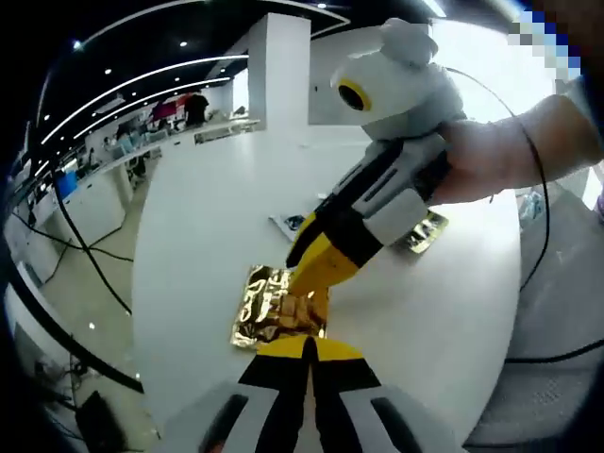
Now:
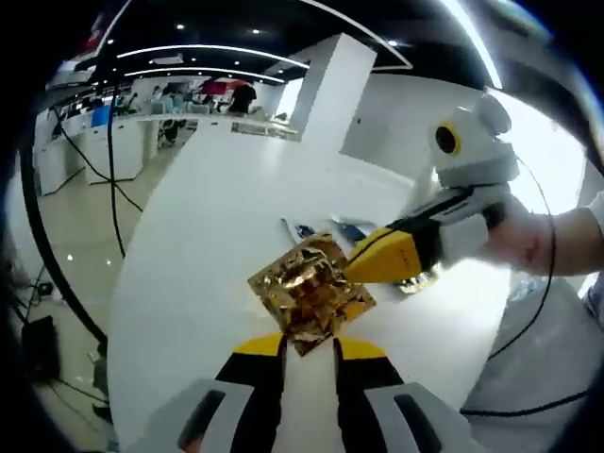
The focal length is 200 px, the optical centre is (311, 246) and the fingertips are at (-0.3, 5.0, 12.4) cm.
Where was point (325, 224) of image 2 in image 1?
[314, 205]
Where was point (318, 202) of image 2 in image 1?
[302, 184]
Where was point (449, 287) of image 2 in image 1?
[460, 226]
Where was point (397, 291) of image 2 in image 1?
[408, 253]
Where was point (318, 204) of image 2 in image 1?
[302, 186]
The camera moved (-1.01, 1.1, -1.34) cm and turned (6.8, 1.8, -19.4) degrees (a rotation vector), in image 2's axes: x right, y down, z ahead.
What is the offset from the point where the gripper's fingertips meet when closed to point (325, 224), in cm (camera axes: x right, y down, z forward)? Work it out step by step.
Match in image 1: (314, 205)
Lens distortion: small
With the camera's turn undone = (314, 205) rotated by (-6.8, -1.8, 19.4) degrees = (317, 231)
Parallax in x = 317 - 325 = -8 px, too small to triangulate
Depth ~ 27.8 cm
Right of the camera = (x - centre x) * depth / focal length = (325 - 311) * 27.8 / 200 = 1.9 cm
Down from the camera = (y - centre y) * depth / focal length = (224 - 246) * 27.8 / 200 = -3.1 cm
From the fingertips = (right, down, depth) - fingertips = (1.9, -3.1, 27.8) - (-0.3, 5.0, 12.4) = (2.2, -8.1, 15.4) cm
Between the fingers? no
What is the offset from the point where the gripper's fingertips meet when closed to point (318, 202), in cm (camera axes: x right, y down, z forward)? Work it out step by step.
Match in image 1: (302, 184)
Lens distortion: small
With the camera's turn undone = (302, 184) rotated by (-6.8, -1.8, 19.4) degrees = (313, 208)
Parallax in y = 208 - 202 = 6 px, too small to triangulate
Depth ~ 34.0 cm
Right of the camera = (x - centre x) * depth / focal length = (318 - 311) * 34.0 / 200 = 1.2 cm
Down from the camera = (y - centre y) * depth / focal length = (202 - 246) * 34.0 / 200 = -7.5 cm
From the fingertips = (right, down, depth) - fingertips = (1.2, -7.5, 34.0) - (-0.3, 5.0, 12.4) = (1.5, -12.5, 21.6) cm
Between the fingers? no
